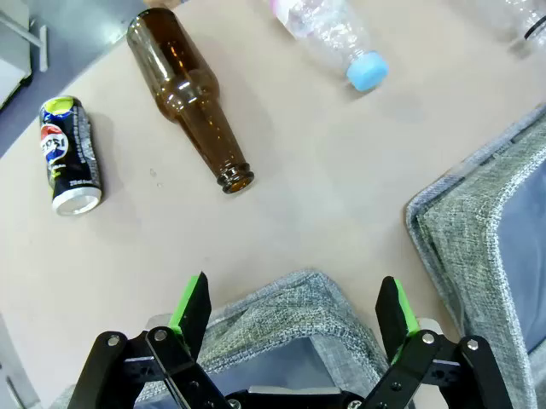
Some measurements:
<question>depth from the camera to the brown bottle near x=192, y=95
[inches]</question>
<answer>8.7 in</answer>
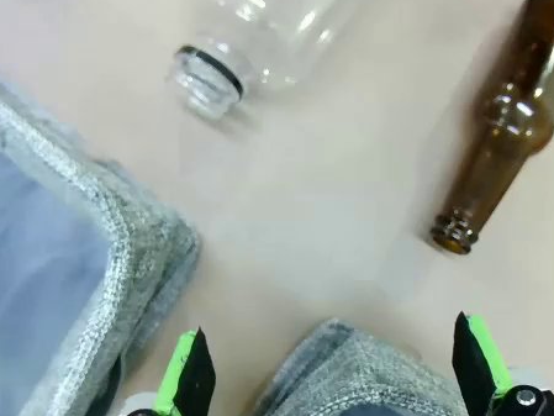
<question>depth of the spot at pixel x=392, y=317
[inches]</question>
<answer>9.8 in</answer>
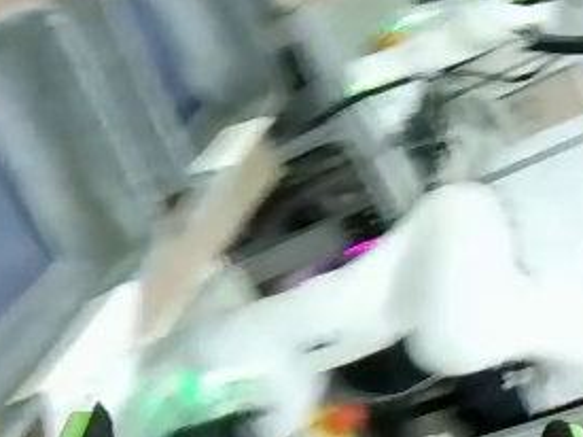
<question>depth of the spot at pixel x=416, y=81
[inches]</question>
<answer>82.0 in</answer>
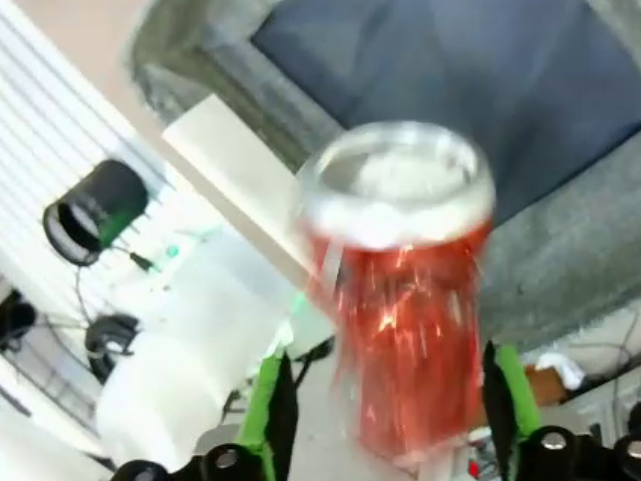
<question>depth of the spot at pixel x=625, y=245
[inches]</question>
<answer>11.2 in</answer>
